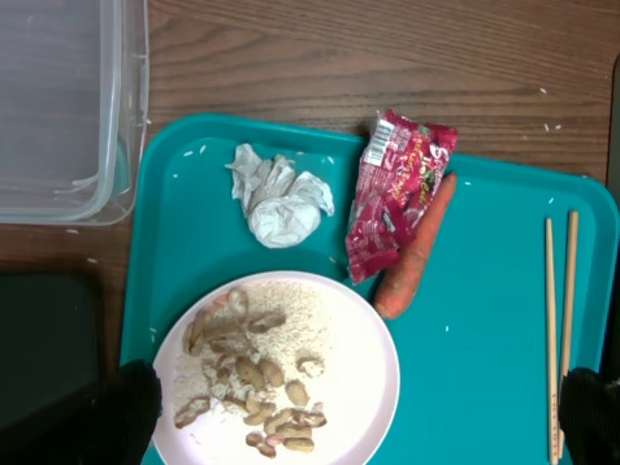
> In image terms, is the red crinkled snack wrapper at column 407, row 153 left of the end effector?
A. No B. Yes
A.
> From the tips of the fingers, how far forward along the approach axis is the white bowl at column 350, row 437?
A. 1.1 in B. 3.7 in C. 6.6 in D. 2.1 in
C.
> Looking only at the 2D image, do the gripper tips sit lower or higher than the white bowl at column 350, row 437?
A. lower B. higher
B.
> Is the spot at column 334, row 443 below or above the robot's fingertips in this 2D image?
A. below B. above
A.
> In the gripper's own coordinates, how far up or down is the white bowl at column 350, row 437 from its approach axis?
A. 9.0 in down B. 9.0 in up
A.
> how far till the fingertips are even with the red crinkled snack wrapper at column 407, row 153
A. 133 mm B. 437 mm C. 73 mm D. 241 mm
D.
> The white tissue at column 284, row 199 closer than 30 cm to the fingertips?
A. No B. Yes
B.
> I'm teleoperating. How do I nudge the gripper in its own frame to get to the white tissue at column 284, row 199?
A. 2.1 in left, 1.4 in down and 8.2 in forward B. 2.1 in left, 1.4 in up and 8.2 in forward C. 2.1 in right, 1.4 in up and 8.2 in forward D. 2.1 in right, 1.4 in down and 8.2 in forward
A.
